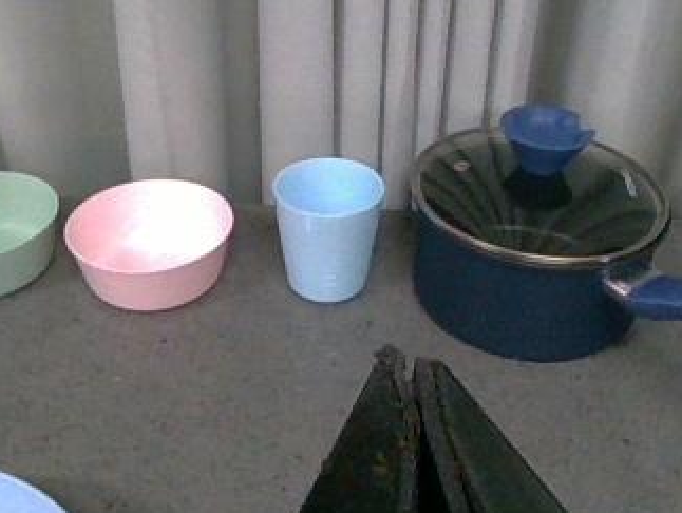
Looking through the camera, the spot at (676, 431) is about 50.3 centimetres away.
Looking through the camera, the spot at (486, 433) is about 8.6 centimetres away.
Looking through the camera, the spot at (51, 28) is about 62.4 centimetres away.
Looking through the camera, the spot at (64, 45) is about 63.8 centimetres away.
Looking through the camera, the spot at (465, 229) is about 52.3 centimetres away.
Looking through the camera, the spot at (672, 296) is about 47.6 centimetres away.
